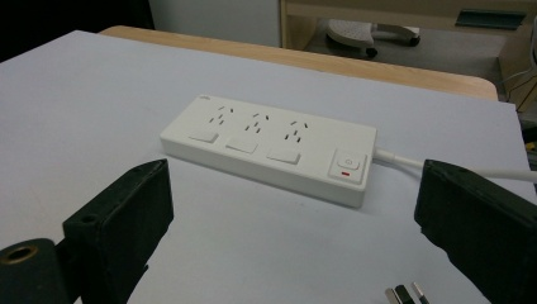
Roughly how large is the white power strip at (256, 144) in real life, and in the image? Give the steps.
Actual size ≈ 20.8 cm
Endpoints: (169, 126), (368, 168)
Size in the image = √((368 − 169)² + (168 − 126)²) = 203 px
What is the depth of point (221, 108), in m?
0.318
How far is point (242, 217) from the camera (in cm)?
24.1
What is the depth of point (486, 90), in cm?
39.0
